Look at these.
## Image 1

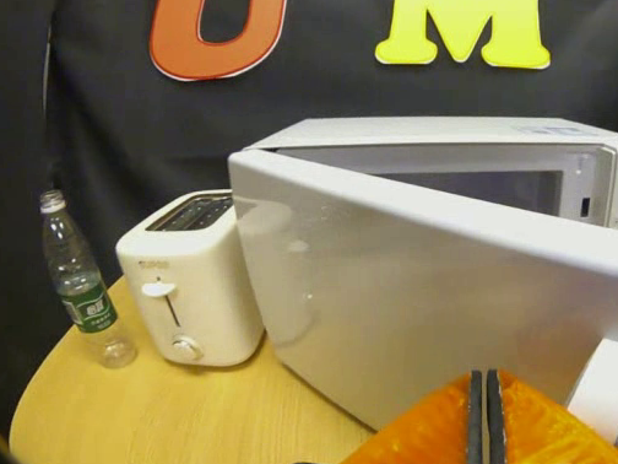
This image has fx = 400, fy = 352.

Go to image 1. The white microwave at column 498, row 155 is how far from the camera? Its depth is about 28.8 centimetres.
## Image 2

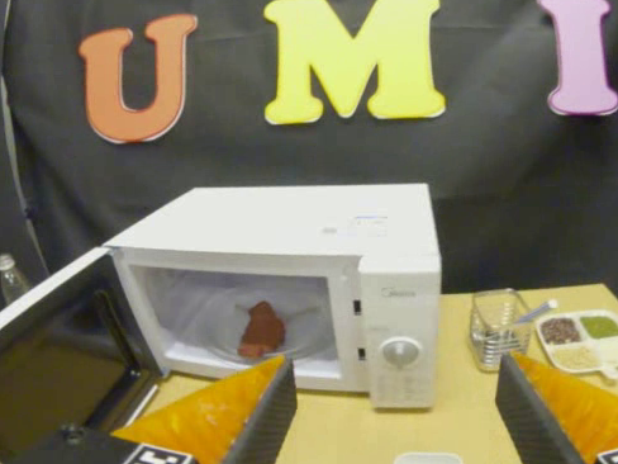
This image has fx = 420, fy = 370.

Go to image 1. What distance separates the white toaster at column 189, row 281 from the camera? It's about 35.8 centimetres away.
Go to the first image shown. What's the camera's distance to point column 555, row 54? 56.8 centimetres or so.
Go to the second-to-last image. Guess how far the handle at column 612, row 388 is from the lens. Roughly 8.6 centimetres from the viewpoint.
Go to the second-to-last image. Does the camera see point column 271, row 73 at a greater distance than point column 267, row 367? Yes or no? Yes.
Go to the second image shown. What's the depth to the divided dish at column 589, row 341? Around 50.8 centimetres.
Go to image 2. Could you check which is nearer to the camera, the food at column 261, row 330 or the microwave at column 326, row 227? The microwave is closer to the camera.
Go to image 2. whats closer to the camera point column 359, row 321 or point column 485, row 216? That's point column 359, row 321.
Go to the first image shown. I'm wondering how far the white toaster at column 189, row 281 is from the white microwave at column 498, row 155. It's about 30.5 centimetres.
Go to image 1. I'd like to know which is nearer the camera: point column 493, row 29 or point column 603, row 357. Point column 603, row 357, I think.
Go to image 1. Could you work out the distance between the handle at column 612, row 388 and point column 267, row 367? Close to 35.9 centimetres.
